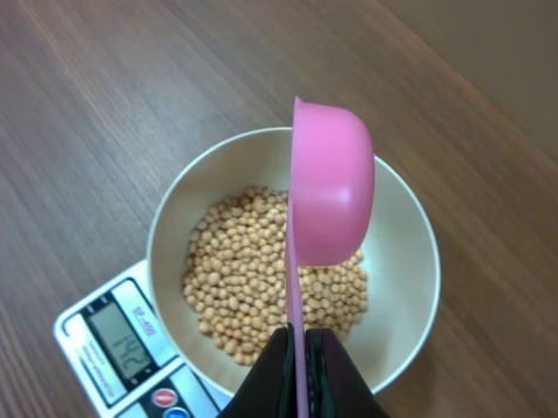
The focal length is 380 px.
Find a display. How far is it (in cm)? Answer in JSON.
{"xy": [129, 354], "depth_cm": 25.2}
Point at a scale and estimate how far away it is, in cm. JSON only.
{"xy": [140, 382], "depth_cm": 24.6}
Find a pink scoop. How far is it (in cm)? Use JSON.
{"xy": [330, 189], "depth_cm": 11.5}
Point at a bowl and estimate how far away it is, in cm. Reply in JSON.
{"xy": [245, 161], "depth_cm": 25.4}
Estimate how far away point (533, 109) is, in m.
0.410
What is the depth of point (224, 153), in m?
0.238
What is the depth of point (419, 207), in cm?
23.6
